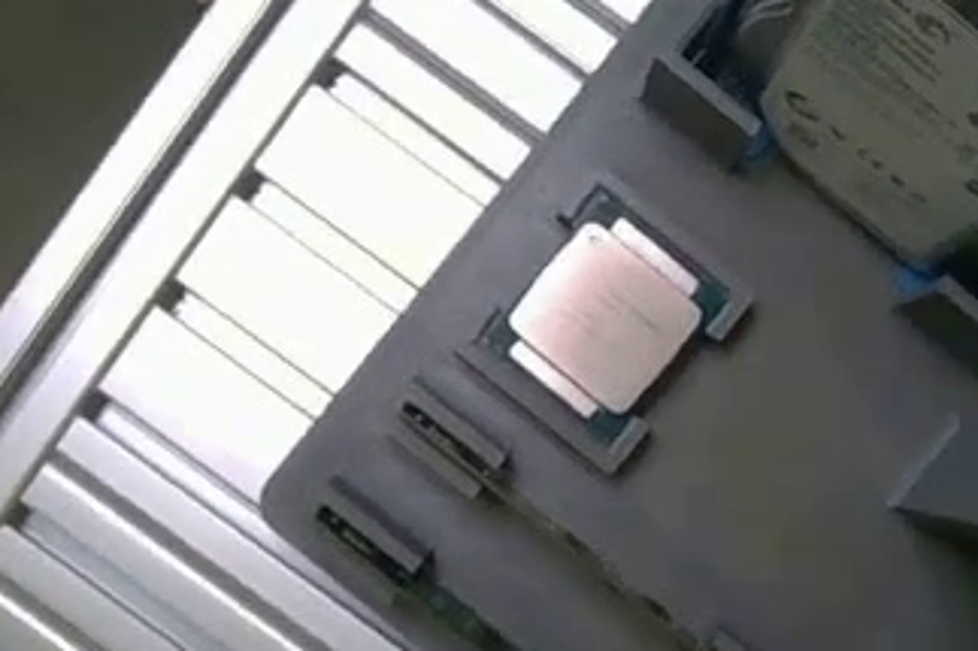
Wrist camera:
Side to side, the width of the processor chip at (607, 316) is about 1.7 inches.
